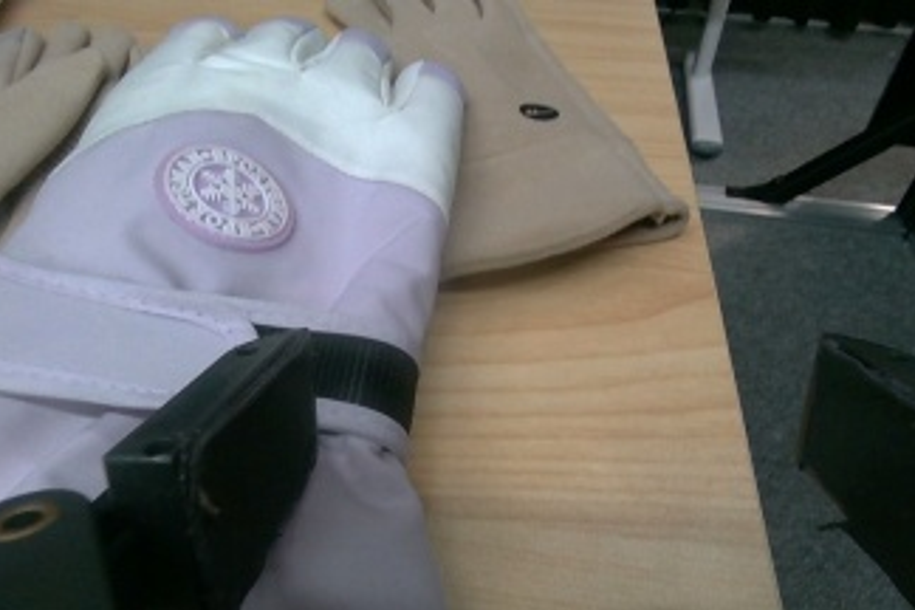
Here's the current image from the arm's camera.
Set the gripper width for the little round logo: how wide is it (centimetres)? Leave out the unit.
=> 2.6
depth of the beige glove located at (560, 190)
Report lengths in centimetres. Leave out the unit.
=> 19.1
How far from the camera would you say the little round logo is (centimetres)? Leave out the unit.
=> 13.8
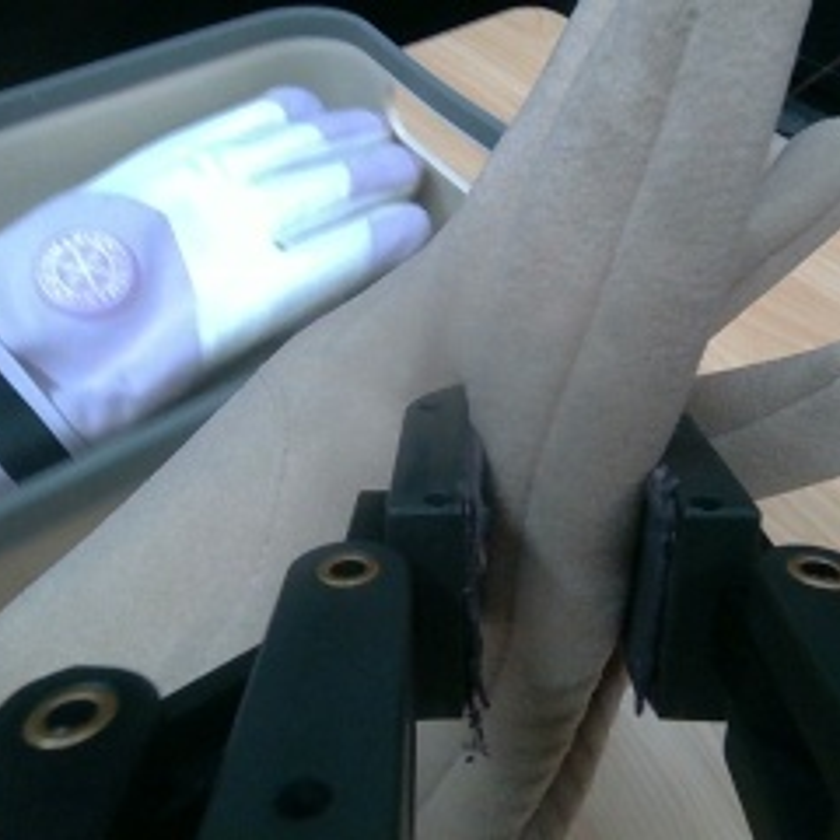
Set the gripper width for the round lilac badge: how wide is it (centimetres)? Leave out the unit.
=> 2.9
depth of the round lilac badge
Report lengths in centimetres. Leave out the unit.
=> 24.1
How far from the camera would you say the glove located at (631, 222) is (centimetres)? Leave out the unit.
=> 8.0
